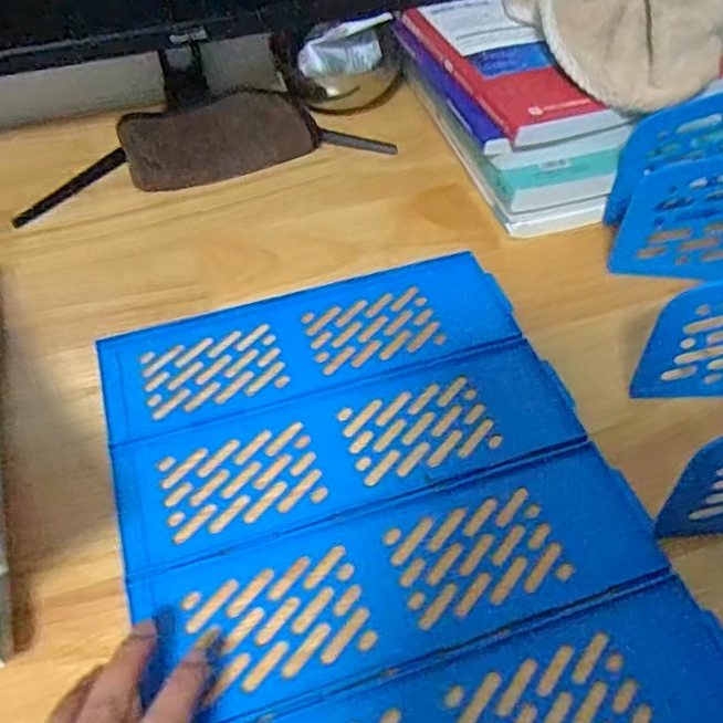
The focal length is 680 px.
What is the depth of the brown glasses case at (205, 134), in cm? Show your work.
Endpoints: (126, 158), (313, 119)
Physical span ≈ 14.8 cm
Apparent span = sqrt((313 - 126)^2 + (158 - 119)^2) = 191 px
Distance from the camera = focal length * physical span / apparent span = 680 * 14.8 / 191 = 52.7 cm
